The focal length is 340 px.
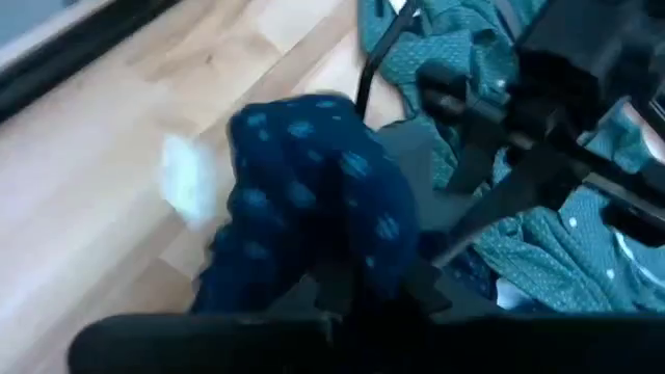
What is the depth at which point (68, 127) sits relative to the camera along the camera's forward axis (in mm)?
251

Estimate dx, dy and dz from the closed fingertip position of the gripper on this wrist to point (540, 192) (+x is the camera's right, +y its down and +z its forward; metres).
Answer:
(0.116, -0.018, 0.095)

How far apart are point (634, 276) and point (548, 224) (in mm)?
169

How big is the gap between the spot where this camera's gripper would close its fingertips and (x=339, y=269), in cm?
3.5

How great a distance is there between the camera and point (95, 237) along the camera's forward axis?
0.244 m

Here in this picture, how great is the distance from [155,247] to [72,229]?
56mm

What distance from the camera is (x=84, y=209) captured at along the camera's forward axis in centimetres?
24.5

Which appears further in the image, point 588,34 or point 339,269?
point 588,34

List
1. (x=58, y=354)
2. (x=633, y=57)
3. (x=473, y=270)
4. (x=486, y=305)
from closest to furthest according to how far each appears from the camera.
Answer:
(x=486, y=305)
(x=633, y=57)
(x=58, y=354)
(x=473, y=270)

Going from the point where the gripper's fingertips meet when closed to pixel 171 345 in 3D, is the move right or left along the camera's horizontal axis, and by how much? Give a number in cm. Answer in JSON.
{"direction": "left", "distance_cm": 2.7}

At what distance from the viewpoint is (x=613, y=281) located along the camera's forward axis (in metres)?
0.428

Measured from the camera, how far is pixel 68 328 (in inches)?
8.96

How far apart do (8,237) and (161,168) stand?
0.343ft

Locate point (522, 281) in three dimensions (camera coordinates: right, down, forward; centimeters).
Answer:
(20.5, 9.9, 36.5)

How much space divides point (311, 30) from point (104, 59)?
194 mm

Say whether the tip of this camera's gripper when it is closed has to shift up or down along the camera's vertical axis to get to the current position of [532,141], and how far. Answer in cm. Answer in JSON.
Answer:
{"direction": "up", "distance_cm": 5.0}

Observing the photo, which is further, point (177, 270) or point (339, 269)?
point (177, 270)

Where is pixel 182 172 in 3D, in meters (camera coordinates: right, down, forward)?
(-0.126, -0.014, 0.277)

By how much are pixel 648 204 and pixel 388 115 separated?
0.237m

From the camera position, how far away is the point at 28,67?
0.794 feet

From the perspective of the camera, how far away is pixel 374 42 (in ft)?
1.234

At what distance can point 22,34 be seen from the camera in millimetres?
245

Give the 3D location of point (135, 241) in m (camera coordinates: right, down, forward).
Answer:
(-0.152, 0.039, 0.254)

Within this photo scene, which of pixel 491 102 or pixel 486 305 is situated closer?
pixel 486 305

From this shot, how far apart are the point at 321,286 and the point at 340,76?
1.062 feet

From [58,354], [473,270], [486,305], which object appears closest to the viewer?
[486,305]

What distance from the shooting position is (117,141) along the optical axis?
0.263 meters
